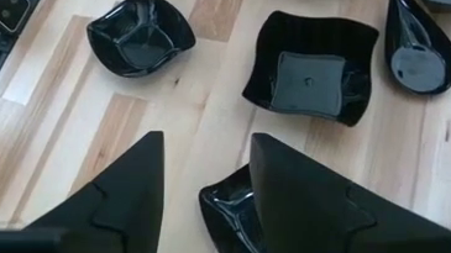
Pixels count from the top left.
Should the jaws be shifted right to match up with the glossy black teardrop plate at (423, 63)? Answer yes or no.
yes
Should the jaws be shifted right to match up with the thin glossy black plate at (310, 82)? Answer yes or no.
yes
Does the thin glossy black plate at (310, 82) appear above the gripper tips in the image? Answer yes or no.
yes
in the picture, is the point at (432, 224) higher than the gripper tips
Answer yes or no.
no
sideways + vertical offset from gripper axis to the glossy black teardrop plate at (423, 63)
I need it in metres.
right: 0.188 metres / down: 0.042 metres
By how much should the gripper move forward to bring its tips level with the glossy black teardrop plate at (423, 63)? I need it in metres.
about 0.200 metres
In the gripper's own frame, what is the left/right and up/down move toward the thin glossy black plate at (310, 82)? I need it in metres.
right: 0.106 metres / down: 0.062 metres
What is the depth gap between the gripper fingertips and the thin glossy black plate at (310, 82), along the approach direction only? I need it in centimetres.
about 21.1 centimetres
